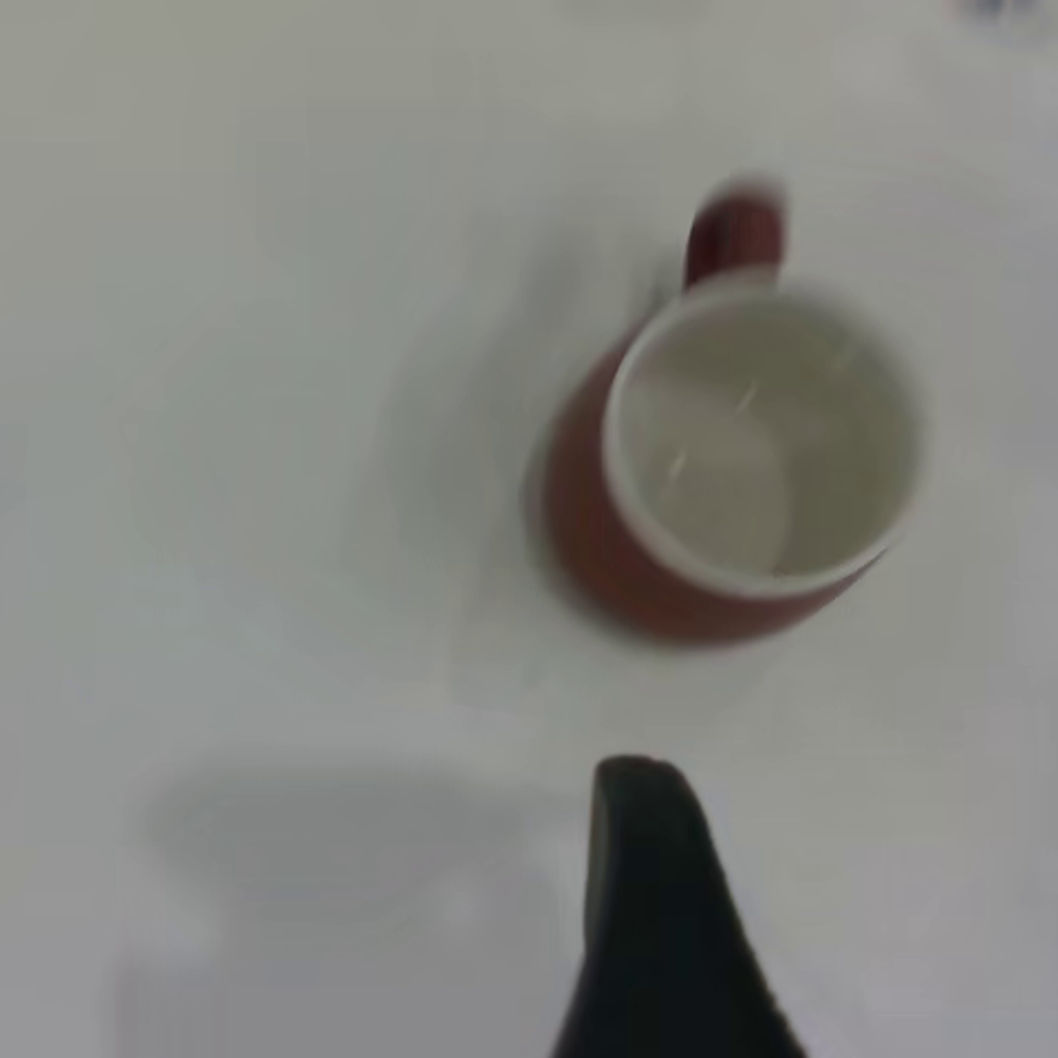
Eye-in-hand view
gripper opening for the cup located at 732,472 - 8.9 cm
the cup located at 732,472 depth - 41.0 cm
